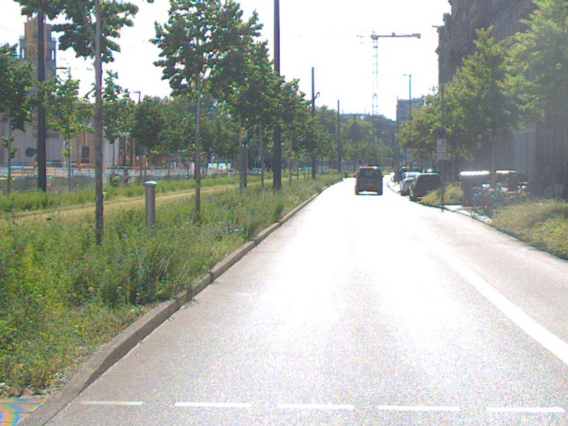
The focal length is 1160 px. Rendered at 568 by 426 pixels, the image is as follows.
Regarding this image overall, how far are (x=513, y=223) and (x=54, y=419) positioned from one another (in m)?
24.8

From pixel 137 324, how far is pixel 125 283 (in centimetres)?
136

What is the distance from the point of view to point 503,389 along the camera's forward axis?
8.51m

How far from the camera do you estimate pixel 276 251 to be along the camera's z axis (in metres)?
22.4

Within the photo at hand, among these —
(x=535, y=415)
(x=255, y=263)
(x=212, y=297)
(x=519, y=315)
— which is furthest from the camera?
(x=255, y=263)

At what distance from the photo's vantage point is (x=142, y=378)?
8.95 m

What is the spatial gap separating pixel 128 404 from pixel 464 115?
158 ft

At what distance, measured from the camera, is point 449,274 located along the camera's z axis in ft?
60.0

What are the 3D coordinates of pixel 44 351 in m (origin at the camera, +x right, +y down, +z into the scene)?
(-1.85, 1.02, 9.20)

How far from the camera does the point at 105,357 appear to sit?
9.26 m

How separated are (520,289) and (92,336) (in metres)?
7.60

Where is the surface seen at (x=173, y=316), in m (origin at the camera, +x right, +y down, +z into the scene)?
(-1.16, 1.03, 12.36)

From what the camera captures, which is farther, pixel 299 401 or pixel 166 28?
pixel 166 28

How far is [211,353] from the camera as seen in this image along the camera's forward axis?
393 inches

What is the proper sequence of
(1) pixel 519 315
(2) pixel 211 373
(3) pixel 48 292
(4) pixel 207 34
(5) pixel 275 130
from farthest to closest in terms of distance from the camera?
(5) pixel 275 130 > (4) pixel 207 34 > (1) pixel 519 315 > (3) pixel 48 292 > (2) pixel 211 373

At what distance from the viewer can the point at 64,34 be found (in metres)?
15.1

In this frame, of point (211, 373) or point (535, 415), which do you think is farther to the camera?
point (211, 373)

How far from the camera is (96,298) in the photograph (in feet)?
38.9

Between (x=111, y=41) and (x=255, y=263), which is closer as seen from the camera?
(x=111, y=41)

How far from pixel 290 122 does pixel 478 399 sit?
46397 mm

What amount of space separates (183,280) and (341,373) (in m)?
4.94

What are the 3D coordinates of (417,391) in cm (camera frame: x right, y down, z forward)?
(96, 123, 838)

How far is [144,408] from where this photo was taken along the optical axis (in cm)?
765
